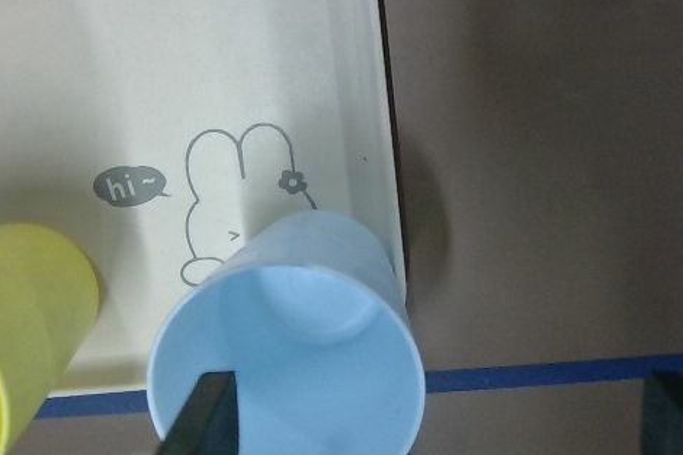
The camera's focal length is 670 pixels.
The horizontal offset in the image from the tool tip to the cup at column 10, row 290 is 132 mm left.
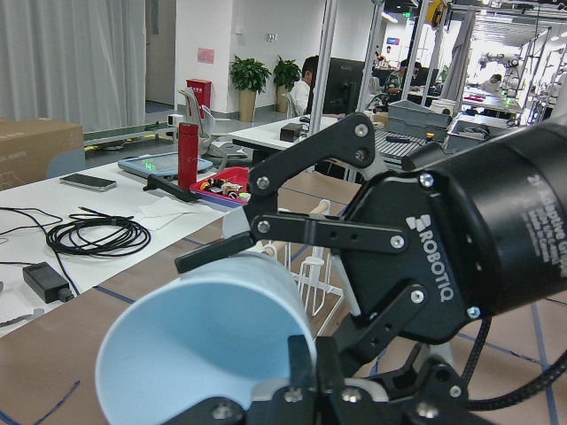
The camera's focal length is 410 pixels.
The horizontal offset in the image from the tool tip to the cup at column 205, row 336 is 52 mm left.
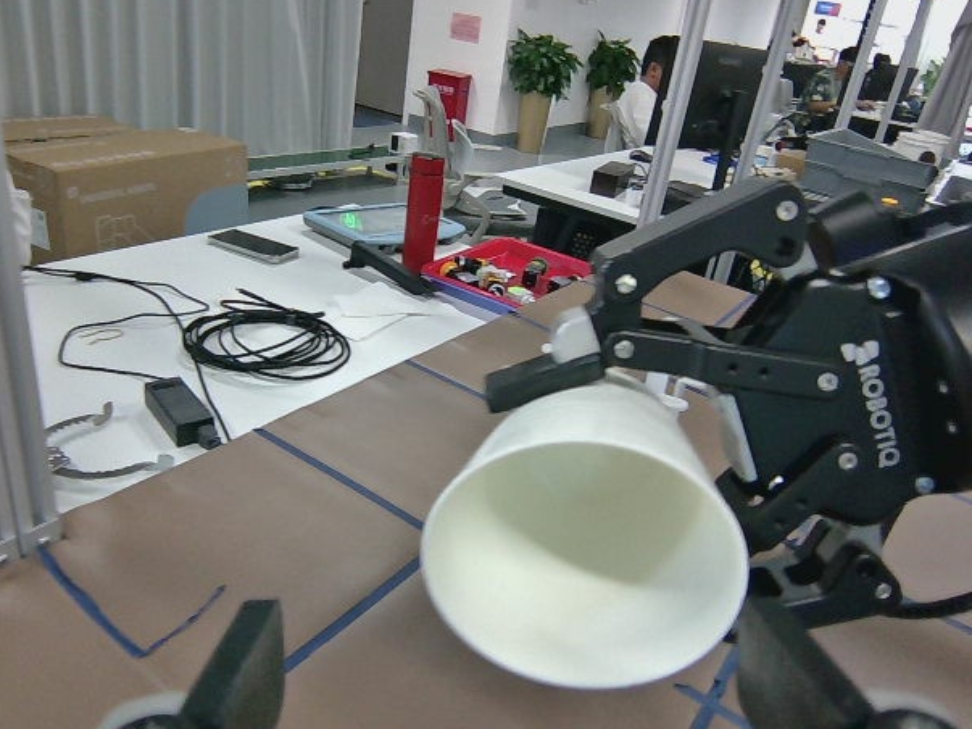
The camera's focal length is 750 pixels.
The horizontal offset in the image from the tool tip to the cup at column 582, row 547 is 24 mm right.
